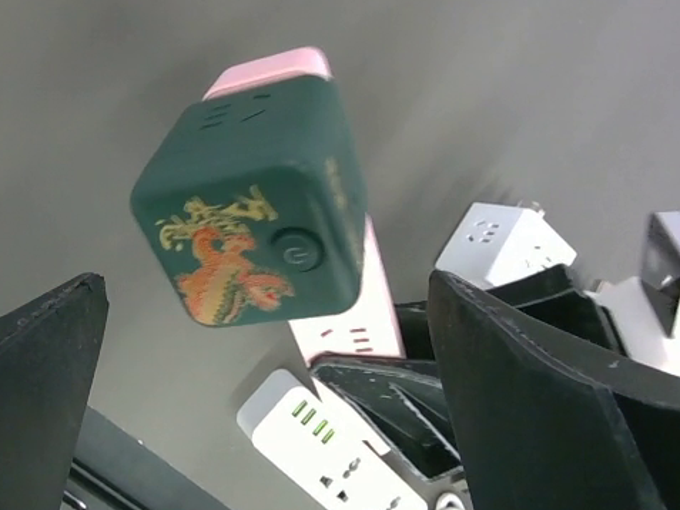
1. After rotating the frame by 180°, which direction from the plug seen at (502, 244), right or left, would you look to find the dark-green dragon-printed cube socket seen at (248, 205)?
right
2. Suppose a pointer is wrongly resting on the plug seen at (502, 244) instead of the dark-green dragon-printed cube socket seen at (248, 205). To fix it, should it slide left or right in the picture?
left
